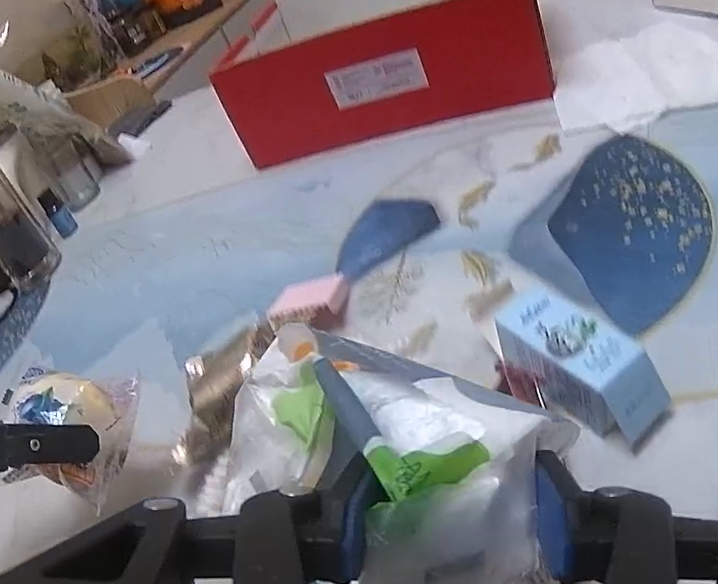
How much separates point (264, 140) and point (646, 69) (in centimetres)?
34.3

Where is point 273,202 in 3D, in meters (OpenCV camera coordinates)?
(-0.074, -0.077, 0.531)

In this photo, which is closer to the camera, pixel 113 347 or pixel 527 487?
pixel 527 487

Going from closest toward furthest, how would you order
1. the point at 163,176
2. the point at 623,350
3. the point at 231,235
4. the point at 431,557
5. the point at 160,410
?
the point at 431,557 → the point at 623,350 → the point at 160,410 → the point at 231,235 → the point at 163,176

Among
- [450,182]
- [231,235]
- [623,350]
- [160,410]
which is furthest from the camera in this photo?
[231,235]

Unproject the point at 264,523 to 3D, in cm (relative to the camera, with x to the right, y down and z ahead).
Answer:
(-1.4, 3.3, 8.6)

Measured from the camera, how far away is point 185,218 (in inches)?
22.67

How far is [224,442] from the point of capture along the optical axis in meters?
0.312

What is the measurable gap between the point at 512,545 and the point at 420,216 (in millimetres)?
327

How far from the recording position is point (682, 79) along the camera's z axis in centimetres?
43.4

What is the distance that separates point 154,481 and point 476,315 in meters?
0.214

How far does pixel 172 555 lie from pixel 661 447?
0.228 meters

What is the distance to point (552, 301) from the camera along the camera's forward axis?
285mm

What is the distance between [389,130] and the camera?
0.534 m

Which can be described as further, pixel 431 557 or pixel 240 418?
pixel 240 418

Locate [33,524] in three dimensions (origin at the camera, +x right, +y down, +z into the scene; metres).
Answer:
(-0.227, 0.151, 0.362)

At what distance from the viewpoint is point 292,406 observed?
0.552 feet

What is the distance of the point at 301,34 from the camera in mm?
685

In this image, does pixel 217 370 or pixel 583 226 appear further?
pixel 583 226

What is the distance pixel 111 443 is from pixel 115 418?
13 mm

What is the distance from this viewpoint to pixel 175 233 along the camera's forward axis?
0.565 metres

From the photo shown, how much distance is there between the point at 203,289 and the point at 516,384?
0.886 ft

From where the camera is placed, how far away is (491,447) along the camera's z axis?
0.420 ft
